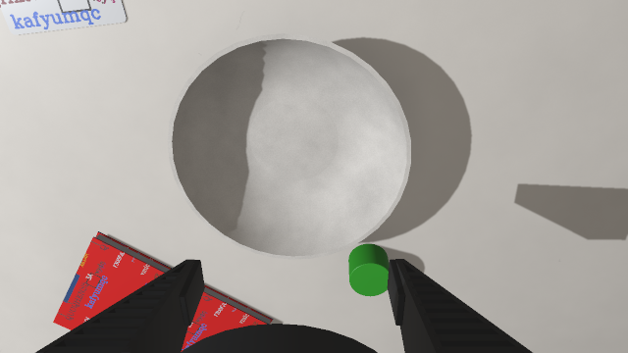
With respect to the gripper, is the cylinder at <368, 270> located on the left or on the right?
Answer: right
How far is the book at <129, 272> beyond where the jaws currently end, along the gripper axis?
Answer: 160 millimeters
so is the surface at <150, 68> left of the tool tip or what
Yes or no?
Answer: yes
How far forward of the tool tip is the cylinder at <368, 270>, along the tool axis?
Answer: 132 millimeters
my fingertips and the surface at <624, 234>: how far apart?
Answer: 311 millimeters
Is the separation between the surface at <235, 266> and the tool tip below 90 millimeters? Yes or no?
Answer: no
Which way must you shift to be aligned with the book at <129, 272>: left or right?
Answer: left
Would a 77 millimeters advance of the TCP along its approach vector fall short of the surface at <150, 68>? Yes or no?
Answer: yes
